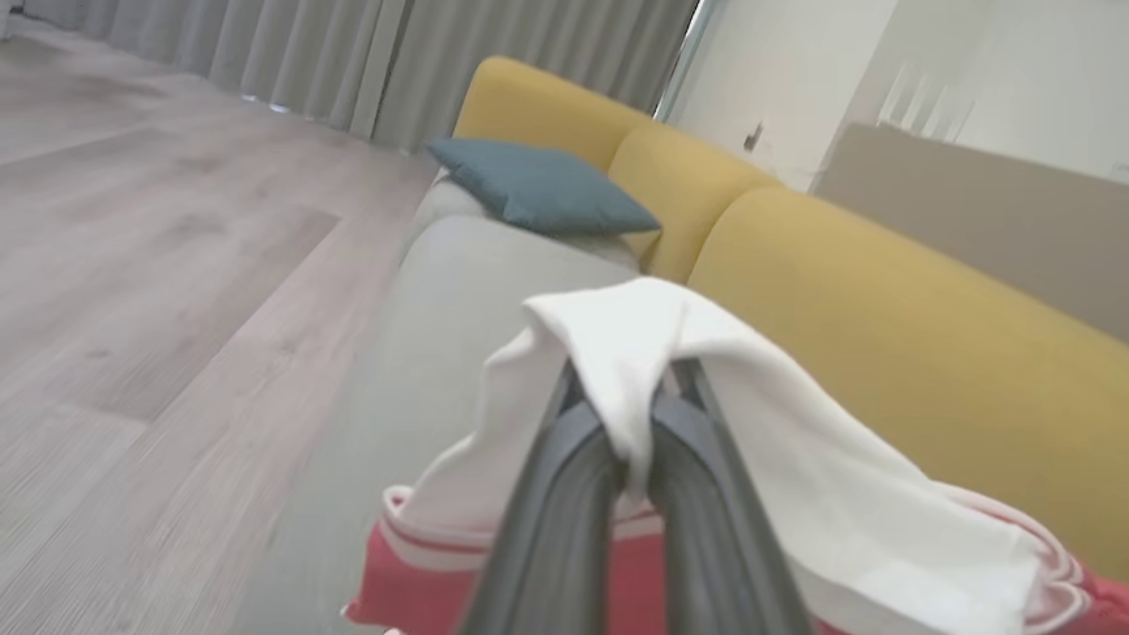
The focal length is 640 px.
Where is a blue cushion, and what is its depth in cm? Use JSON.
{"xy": [542, 184], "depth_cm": 153.2}
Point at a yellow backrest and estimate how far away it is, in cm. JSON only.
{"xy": [1035, 390], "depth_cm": 63.2}
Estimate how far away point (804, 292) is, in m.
1.055
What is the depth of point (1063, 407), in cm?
60.0
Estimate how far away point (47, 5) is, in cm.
286.0
